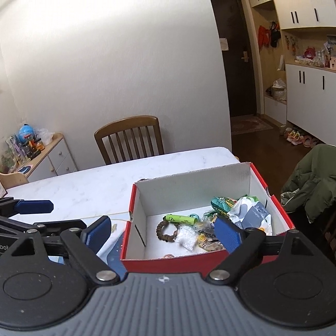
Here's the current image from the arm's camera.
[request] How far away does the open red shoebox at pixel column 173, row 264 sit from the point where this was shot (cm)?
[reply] Around 26.0 cm.
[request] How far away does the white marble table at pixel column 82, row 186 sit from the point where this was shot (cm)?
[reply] Around 67.5 cm.
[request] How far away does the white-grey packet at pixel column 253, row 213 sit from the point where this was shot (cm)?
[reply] Around 33.6 cm.
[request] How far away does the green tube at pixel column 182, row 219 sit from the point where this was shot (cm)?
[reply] Around 41.4 cm.
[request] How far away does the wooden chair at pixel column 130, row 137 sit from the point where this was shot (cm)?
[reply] Around 133.9 cm.
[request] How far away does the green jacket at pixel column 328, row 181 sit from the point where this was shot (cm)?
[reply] Around 53.0 cm.
